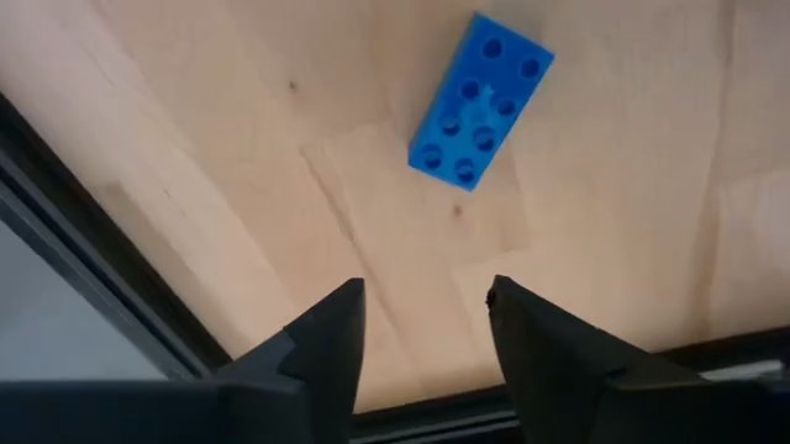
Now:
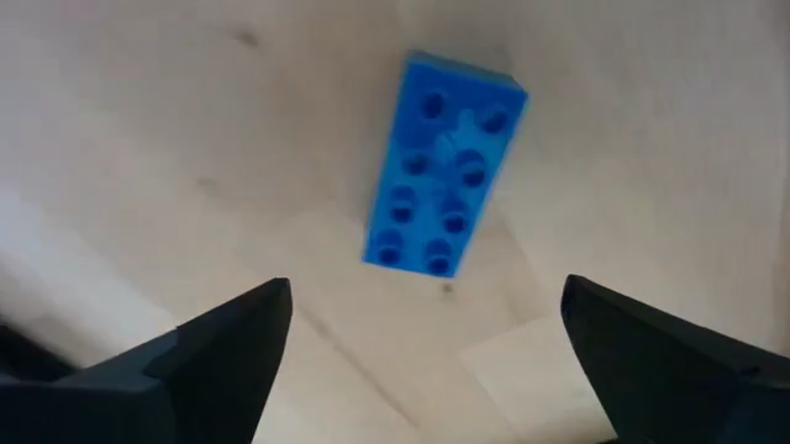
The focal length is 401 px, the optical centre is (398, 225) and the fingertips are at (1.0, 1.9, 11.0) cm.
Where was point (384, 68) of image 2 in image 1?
[453, 19]
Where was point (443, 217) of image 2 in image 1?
[478, 137]
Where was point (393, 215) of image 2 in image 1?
[442, 128]
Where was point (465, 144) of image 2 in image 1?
[505, 85]
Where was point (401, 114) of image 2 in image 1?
[463, 54]
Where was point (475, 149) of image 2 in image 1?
[511, 90]
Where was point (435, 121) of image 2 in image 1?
[488, 61]
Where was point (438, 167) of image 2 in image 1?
[485, 95]
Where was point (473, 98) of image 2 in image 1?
[518, 50]
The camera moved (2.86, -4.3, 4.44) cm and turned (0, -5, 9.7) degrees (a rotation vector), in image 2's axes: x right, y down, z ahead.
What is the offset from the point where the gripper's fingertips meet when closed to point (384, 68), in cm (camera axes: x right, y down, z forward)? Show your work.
In image 1: (453, 19)
Lens distortion: small
Corrected for the turn = (453, 19) rotated by (0, 5, -9.7) degrees = (453, 7)
Disparity in x = 453 − 384 = 69 px
Pixels from centre = 453 − 398 = 55 px
Depth = (focal length × move right − pixels from centre × move ahead) / disparity = (401 × 2.86 − 55 × 4.44) / 69 = (1146.86 − 244.2) / 69 = 902.66 / 69 = 13.1 cm
Right of the camera = (x − centre x) × depth / focal length = (384 − 398) × 13.1 / 401 = -0.5 cm
Down from the camera = (y − centre y) × depth / focal length = (68 − 225) × 13.1 / 401 = -5.1 cm
Offset = (right, down, depth) − fingertips = (-0.5, -5.1, 13.1) − (1.0, 1.9, 11.0) = (-1.5, -7.0, 2.1) cm
Between the fingers? no
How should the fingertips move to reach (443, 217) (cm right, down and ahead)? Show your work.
In image 1: (478, 137)
Lens distortion: small
Corrected for the turn = (478, 137) rotated by (0, 5, -9.7) degrees = (498, 120)
Disparity in y = 120 − 217 = -97 px
Pixels from centre = 120 − 225 = -105 px
Depth = (focal length × move down − pixels from centre × move ahead) / disparity = (401 × (-4.3) − (-105) × 4.44) / (-97) = (-1724.3 − (-466.2)) / (-97) = -1258.1 / (-97) = 13.0 cm
Right of the camera = (x − centre x) × depth / focal length = (443 − 398) × 13.0 / 401 = 1.5 cm
Down from the camera = (y − centre y) × depth / focal length = (217 − 225) × 13.0 / 401 = -0.3 cm
Offset = (right, down, depth) − fingertips = (1.5, -0.3, 13.0) − (1.0, 1.9, 11.0) = (0.5, -2.2, 2.0) cm
Between the fingers? no
